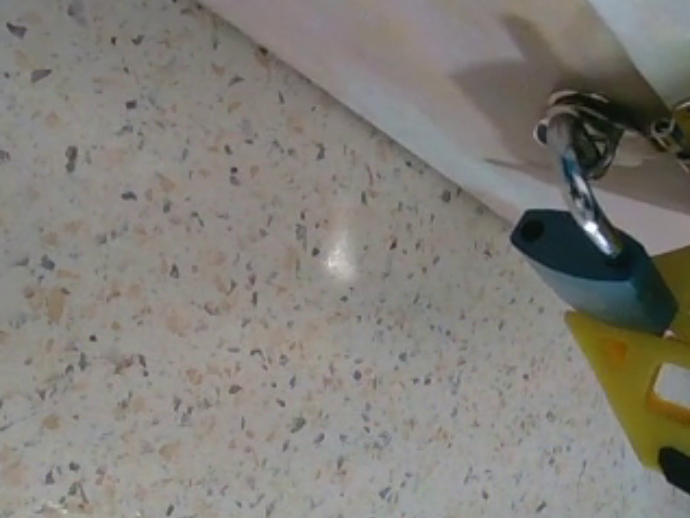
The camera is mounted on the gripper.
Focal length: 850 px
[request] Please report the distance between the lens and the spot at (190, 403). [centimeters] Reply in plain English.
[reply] Roughly 16 cm.
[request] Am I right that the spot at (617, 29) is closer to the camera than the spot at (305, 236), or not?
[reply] Yes
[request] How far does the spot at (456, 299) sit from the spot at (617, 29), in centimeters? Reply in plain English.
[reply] About 11 cm apart.
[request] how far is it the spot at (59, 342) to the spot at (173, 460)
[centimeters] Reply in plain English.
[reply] Somewhere around 3 cm.
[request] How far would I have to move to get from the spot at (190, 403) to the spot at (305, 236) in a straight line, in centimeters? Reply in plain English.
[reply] approx 4 cm
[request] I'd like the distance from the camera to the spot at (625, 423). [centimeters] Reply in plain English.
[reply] It's roughly 17 cm from the lens.
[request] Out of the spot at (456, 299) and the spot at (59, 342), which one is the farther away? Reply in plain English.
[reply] That's the spot at (456, 299).
